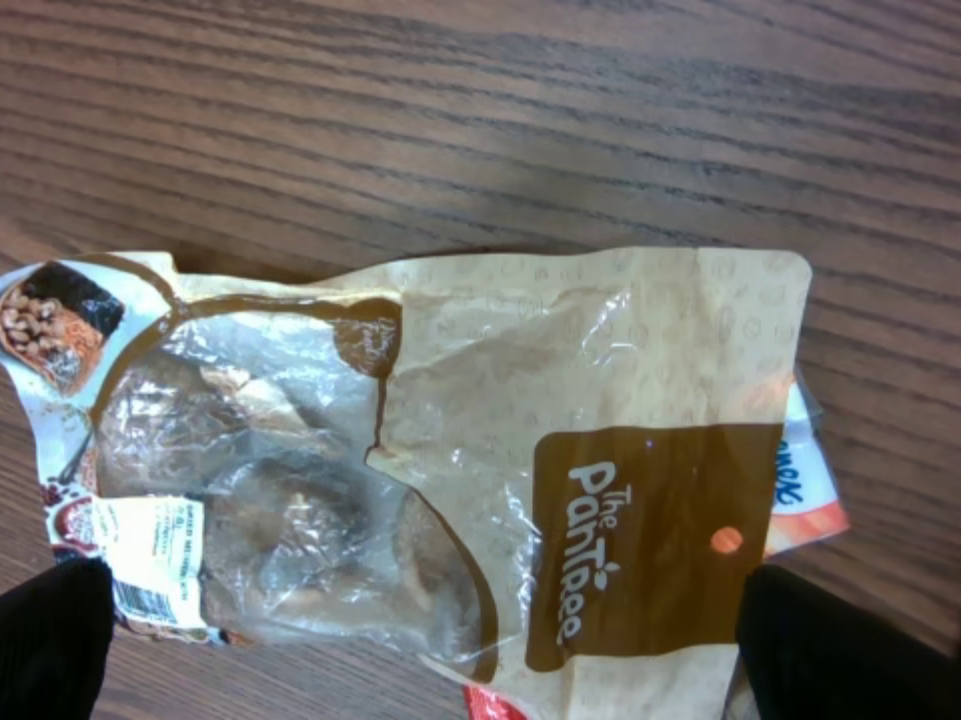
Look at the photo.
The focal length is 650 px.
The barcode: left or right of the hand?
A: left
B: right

A: left

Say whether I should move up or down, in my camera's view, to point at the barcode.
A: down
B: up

A: down

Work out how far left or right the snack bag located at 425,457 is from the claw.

0.002 m to the left

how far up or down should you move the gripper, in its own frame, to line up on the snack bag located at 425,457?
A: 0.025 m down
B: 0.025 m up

A: 0.025 m down

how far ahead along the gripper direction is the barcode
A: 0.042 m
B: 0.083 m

B: 0.083 m

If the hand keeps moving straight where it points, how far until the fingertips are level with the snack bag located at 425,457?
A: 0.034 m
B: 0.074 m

B: 0.074 m

